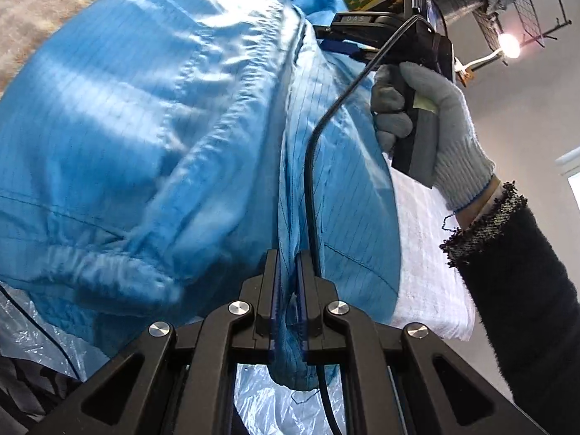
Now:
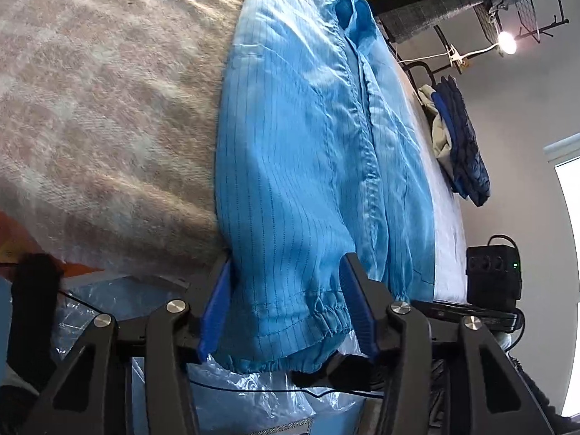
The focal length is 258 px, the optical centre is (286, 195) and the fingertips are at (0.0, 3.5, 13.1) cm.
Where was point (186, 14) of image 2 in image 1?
out of view
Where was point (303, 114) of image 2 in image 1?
[168, 42]
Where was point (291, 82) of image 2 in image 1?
[166, 14]
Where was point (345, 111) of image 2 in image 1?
[239, 46]
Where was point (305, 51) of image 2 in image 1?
out of view
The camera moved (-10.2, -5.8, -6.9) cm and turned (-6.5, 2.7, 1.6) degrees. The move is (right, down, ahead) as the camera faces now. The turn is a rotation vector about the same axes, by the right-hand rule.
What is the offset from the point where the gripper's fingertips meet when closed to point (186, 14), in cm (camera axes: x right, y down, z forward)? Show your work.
In image 1: out of view, so can't triangulate
Depth ≈ 15.4 cm
Right of the camera ≈ -7.8 cm
Down from the camera ≈ -14.3 cm
From the fingertips = (right, down, depth) − fingertips = (-7.8, -14.3, 15.4) − (0.0, 3.5, 13.1) = (-7.8, -17.8, 2.3) cm
If I closed now, would that point be between the fingertips? no
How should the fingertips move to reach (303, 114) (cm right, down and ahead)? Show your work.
In image 1: (168, 42)
Lens distortion: too large to triangulate
Depth ≈ 17.9 cm
Right of the camera ≈ 1.3 cm
Down from the camera ≈ -5.9 cm
From the fingertips = (right, down, depth) − fingertips = (1.3, -5.9, 17.9) − (0.0, 3.5, 13.1) = (1.3, -9.4, 4.8) cm
If I closed now, would that point be between the fingertips? no
